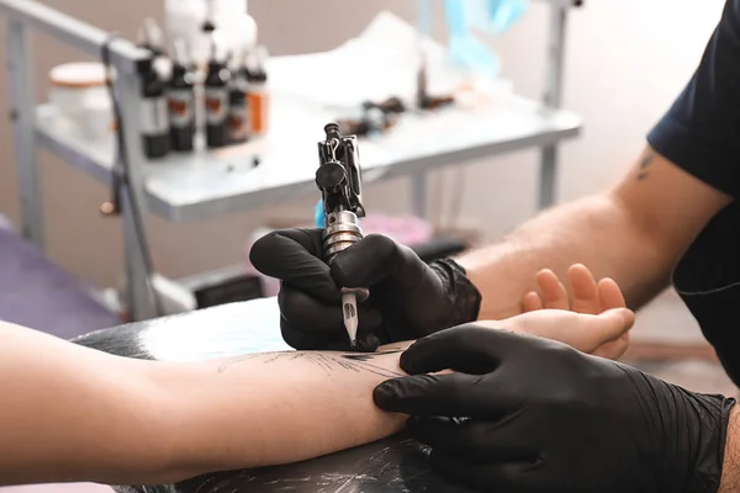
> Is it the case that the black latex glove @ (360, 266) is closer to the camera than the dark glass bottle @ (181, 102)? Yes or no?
Yes
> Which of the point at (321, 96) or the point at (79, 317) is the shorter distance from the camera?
The point at (79, 317)
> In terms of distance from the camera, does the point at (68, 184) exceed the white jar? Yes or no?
Yes
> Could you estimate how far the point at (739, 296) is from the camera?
1.30 metres
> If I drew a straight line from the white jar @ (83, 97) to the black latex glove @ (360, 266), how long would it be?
0.91 metres
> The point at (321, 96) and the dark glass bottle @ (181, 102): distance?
0.25 metres
